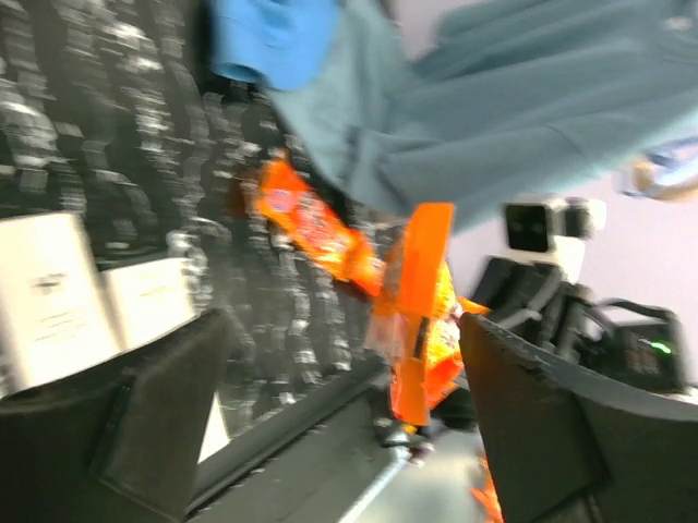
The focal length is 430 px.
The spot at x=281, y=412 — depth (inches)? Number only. 18
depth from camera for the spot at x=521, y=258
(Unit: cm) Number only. 31
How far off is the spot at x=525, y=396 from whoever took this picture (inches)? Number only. 4
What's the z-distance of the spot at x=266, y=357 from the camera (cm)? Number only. 45
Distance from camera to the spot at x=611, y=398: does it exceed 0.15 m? no
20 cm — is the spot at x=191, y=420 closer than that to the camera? yes
